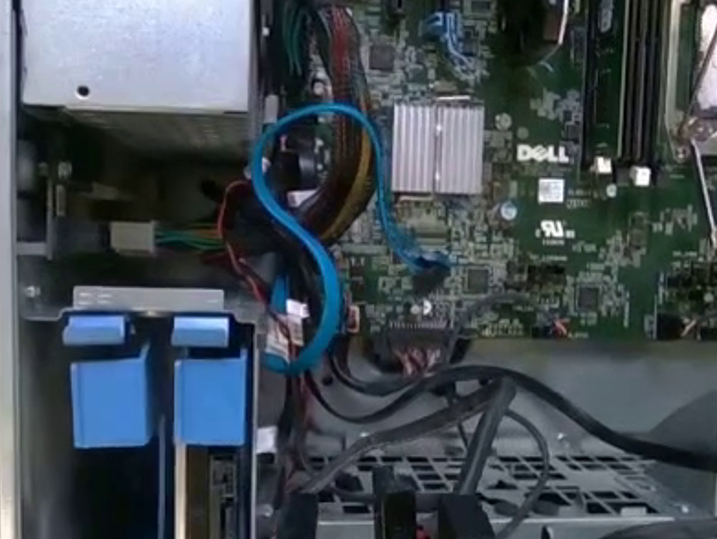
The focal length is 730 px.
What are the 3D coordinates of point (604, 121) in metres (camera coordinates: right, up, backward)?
(0.115, 0.069, -0.347)

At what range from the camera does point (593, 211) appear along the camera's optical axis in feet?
1.21

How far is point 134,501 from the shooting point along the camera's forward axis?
1.082ft

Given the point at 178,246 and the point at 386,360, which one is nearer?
the point at 178,246

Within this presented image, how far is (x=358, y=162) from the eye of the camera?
28.7cm

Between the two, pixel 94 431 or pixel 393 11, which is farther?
pixel 393 11

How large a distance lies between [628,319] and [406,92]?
0.528 feet

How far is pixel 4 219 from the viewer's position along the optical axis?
193 millimetres

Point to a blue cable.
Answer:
[307, 239]

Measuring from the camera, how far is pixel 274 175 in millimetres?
327

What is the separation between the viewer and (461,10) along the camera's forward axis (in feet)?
1.16

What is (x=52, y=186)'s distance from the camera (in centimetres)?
22.1

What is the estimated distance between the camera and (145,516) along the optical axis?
320mm

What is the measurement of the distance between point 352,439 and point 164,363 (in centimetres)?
16.2

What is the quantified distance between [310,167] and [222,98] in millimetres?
115

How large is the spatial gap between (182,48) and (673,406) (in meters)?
0.32

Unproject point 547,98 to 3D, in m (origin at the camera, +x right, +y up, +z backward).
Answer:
(0.092, 0.083, -0.362)

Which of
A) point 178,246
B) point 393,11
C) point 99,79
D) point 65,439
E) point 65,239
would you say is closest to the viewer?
point 99,79
